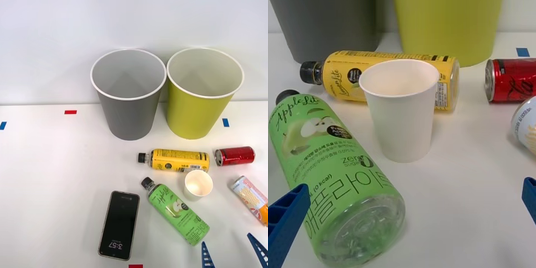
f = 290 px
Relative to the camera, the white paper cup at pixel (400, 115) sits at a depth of 243 millimetres.
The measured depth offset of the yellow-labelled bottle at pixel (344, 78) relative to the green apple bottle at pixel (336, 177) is 158 millimetres.
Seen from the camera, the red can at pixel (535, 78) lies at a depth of 322 millimetres.
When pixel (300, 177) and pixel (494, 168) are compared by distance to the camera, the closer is pixel (300, 177).
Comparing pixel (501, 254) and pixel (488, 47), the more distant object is pixel (488, 47).
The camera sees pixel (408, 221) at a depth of 237 millimetres.
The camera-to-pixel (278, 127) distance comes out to 258 millimetres.
